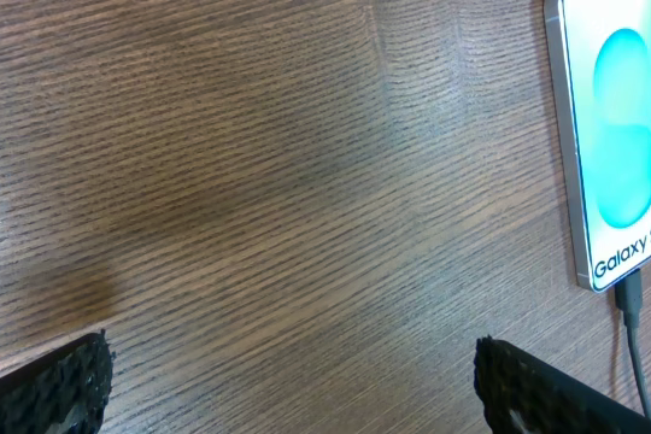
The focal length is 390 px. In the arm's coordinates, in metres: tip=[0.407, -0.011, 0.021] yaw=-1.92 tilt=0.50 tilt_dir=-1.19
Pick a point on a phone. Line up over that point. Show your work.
Phone: at (606, 34)
Where the gripper would land: (256, 307)
Offset right in the picture ≈ 0.154 m
Offset up in the picture ≈ 0.105 m
Picture right, in the arm's axes = (cos(yaw), sin(yaw)) = (cos(-1.92), sin(-1.92)) = (-0.342, -0.940)
Picture up, in the arm's axes = (-sin(yaw), cos(yaw)) = (0.940, -0.342)
Move = offset right · picture right + offset up · picture up = 0.154 · (-0.342, -0.940) + 0.105 · (0.940, -0.342) = (0.046, -0.181) m
New position = tip + move = (0.407, -0.011) + (0.046, -0.181) = (0.453, -0.192) m
Distance to move = √(0.046² + (-0.181)²) = 0.187 m
Lined up already (within 0.02 m)? 0.187 ≥ 0.02, so no
